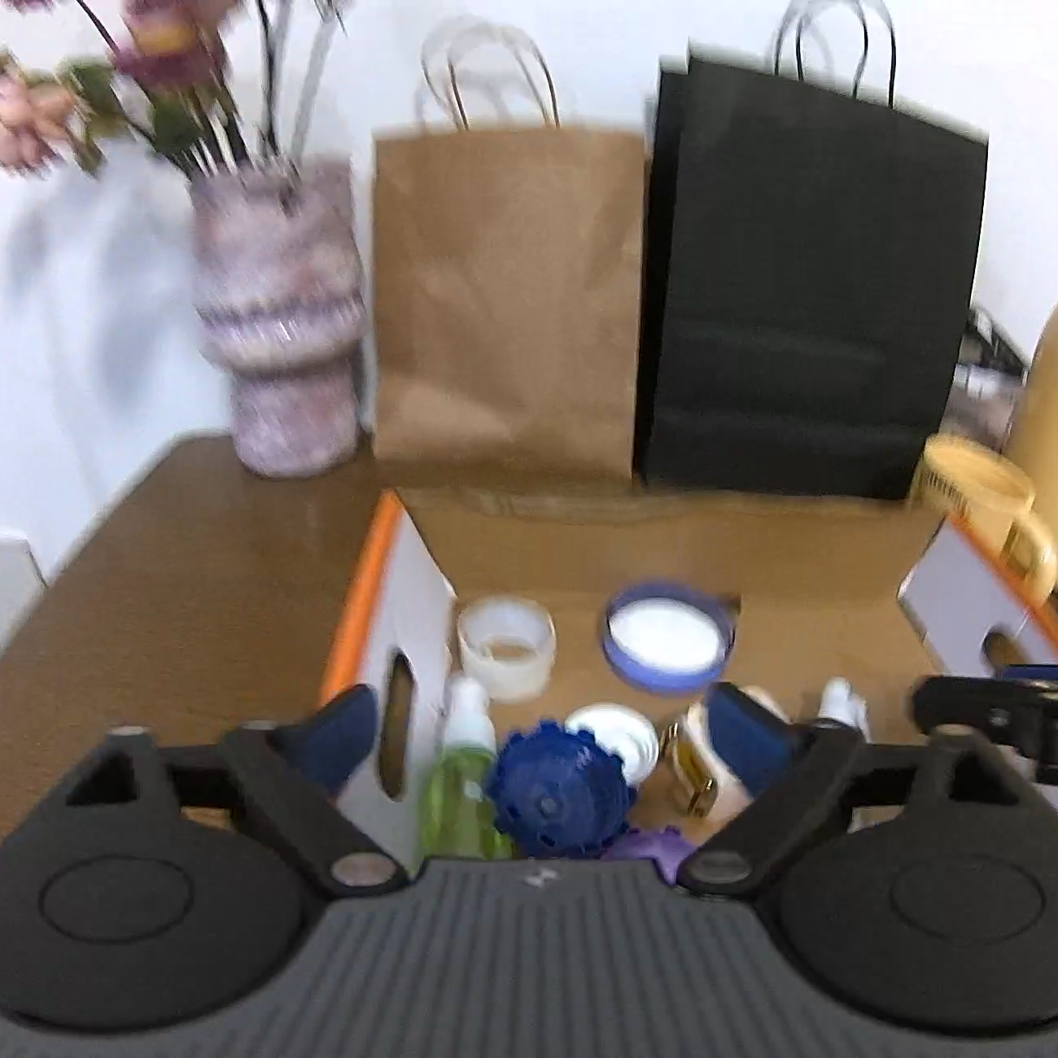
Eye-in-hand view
Turn the picture upside down. Is the vase now to the left or right of the purple-rimmed lid?
Right.

If the green bottle at [459, 802] tows the purple-rimmed lid behind it, which way is the pair heading in the image, left or right?
Left.

Turn this picture upside down. Is the green bottle at [459, 802] then on the right or left of the vase?
Left.

Cropping slivers off the image's lower edge, which object is lost sooner, the green bottle at [459, 802] or the purple-rimmed lid?
The green bottle.

Rebuilding this photo as paper cutout layers, should the purple-rimmed lid be placed in front of the blue ridged cap at [558, 790]?
No.

If you index the photo as a matrix with rows counted from the top, does the vase sit in a later row than the green bottle at [459, 802]?
No.

